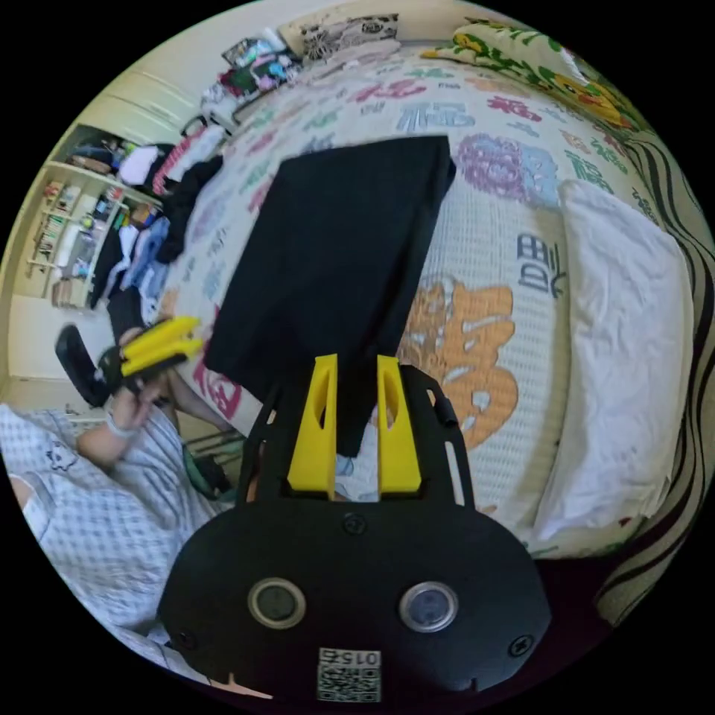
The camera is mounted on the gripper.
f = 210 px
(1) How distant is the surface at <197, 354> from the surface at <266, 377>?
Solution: Around 21.1cm
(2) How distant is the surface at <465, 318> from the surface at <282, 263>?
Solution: Around 23.6cm
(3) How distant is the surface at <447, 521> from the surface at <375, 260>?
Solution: Around 22.4cm
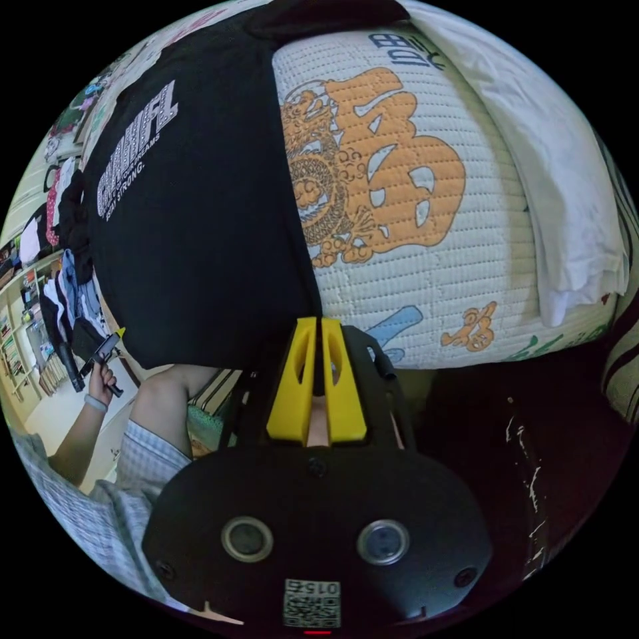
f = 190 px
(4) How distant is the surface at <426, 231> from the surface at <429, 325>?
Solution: Around 7.7cm
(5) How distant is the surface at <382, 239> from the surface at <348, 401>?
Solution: Around 11.4cm
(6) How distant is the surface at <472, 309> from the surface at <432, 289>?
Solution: Around 4.5cm
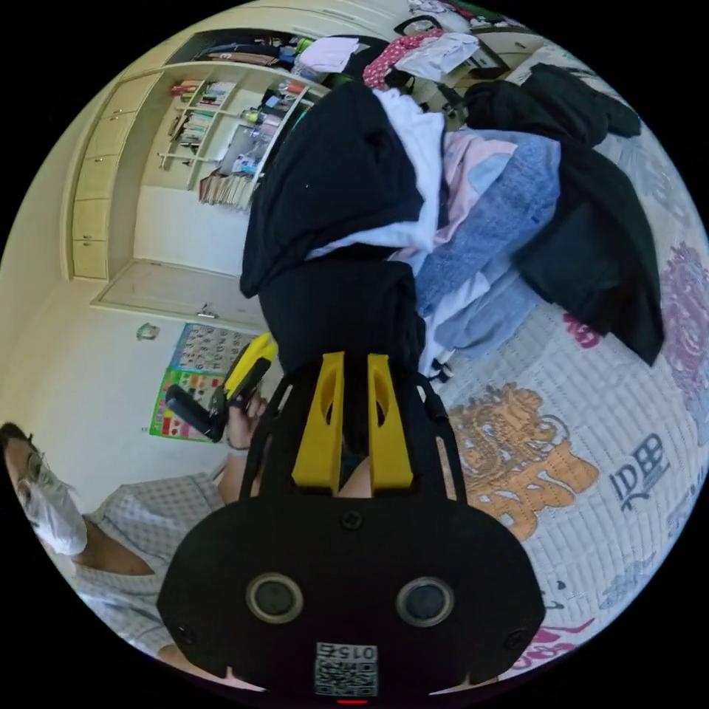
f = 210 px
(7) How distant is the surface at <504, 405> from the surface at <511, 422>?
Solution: Around 2.0cm
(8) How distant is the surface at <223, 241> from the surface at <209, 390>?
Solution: Around 167.5cm
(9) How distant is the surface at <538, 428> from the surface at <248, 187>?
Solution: Around 204.5cm
